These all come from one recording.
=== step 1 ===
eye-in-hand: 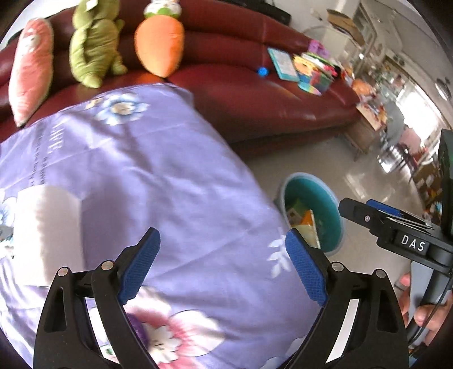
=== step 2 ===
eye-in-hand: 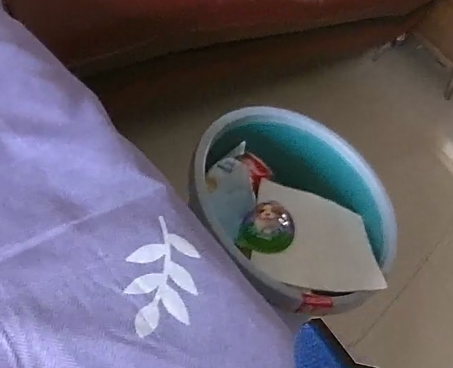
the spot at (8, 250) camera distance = 21 centimeters
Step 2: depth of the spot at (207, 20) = 70 centimeters
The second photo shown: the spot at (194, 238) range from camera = 26 centimeters
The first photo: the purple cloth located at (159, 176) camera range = 26 centimeters
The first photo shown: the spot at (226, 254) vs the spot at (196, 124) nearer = the spot at (226, 254)
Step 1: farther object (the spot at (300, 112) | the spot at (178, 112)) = the spot at (300, 112)
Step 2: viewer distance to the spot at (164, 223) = 26 centimeters
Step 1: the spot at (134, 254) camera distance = 8 centimeters
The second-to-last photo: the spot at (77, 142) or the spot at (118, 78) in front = the spot at (77, 142)
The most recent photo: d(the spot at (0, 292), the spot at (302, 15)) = 88 centimeters
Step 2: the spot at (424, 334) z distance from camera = 90 centimeters
